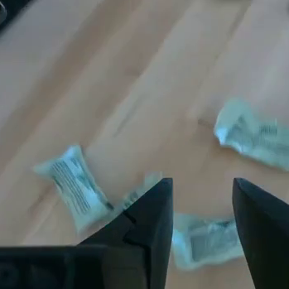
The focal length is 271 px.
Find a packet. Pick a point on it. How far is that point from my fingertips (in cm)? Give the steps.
Where the fingertips would meet: pixel (209, 193), depth ~ 10.9 cm
Packet: pixel (204, 239), depth ~ 14.4 cm
Forward = object depth - fingertip depth = 14.4 - 10.9 = 3.5 cm
Right of the fingertips ~ 0.1 cm
Down from the fingertips ~ 3.1 cm
Straight-line distance = sqrt(forward**2 + right**2 + down**2) = sqrt(3.5**2 + 0.1**2 + 3.1**2) = 4.7 cm
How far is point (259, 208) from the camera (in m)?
0.08
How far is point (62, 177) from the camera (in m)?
0.17
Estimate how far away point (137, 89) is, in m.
0.20
